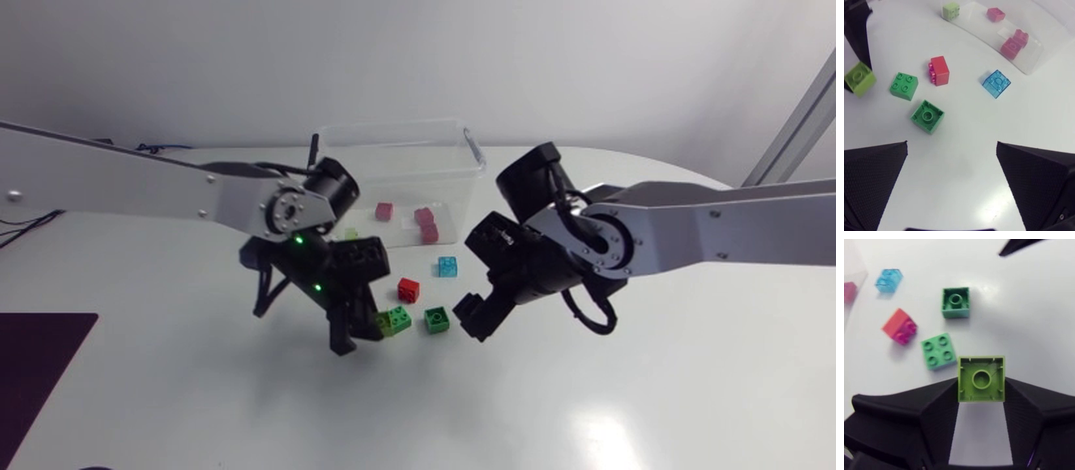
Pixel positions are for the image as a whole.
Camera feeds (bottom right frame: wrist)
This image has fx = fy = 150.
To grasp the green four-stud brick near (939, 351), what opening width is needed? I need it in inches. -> Approx. 1.2 inches.
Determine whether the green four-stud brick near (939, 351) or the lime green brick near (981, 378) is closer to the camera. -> The lime green brick.
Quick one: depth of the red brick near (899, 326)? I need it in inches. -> Approx. 5.5 inches.
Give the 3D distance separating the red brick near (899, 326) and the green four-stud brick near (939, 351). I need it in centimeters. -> Approx. 5.1 centimeters.
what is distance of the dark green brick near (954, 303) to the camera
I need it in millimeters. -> Approx. 161 millimeters.
